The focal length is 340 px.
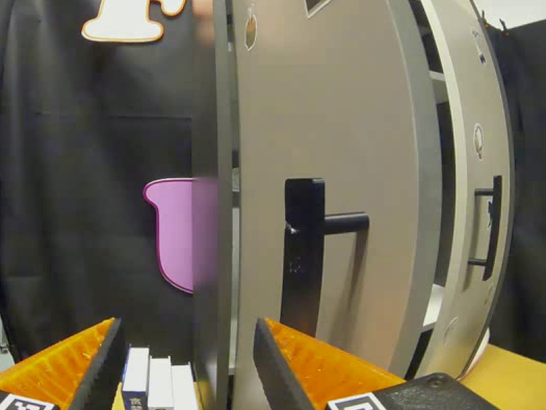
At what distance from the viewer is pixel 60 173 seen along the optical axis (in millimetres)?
552

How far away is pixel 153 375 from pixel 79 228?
0.359 m

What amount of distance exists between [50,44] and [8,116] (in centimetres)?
20.1

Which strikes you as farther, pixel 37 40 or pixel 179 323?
pixel 179 323

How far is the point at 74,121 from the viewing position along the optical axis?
0.548 meters

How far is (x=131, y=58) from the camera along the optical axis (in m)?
0.570

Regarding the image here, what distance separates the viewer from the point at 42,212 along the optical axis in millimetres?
542

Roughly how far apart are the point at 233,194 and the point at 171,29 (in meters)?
0.508

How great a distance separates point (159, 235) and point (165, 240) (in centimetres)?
1.8

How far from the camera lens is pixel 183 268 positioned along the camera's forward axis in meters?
0.673

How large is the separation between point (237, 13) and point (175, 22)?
0.380 metres

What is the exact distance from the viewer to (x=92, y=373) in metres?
0.088

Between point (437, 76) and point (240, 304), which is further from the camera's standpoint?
point (437, 76)

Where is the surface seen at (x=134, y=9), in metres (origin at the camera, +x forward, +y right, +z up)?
(0.543, -0.268, 0.469)

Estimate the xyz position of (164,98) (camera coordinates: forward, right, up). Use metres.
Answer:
(0.611, -0.211, 0.244)

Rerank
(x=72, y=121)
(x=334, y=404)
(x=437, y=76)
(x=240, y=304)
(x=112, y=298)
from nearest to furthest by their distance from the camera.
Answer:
(x=334, y=404)
(x=240, y=304)
(x=437, y=76)
(x=72, y=121)
(x=112, y=298)

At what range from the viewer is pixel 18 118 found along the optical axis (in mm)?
476

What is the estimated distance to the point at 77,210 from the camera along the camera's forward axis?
1.897 feet

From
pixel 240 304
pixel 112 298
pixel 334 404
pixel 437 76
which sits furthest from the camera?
pixel 112 298

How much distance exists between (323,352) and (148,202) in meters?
0.582

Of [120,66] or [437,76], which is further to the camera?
[120,66]

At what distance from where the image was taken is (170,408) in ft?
1.285

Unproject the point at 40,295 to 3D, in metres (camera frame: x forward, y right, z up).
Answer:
(0.538, -0.460, -0.227)
